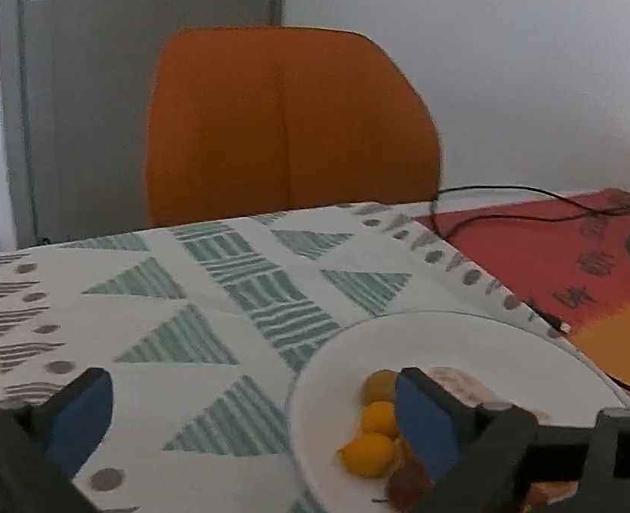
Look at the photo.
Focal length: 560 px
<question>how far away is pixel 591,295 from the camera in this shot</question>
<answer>49.7 cm</answer>
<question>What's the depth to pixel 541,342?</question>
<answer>34.8 cm</answer>
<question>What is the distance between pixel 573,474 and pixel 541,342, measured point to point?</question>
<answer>27.9 cm</answer>
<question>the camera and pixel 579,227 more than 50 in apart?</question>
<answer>no</answer>
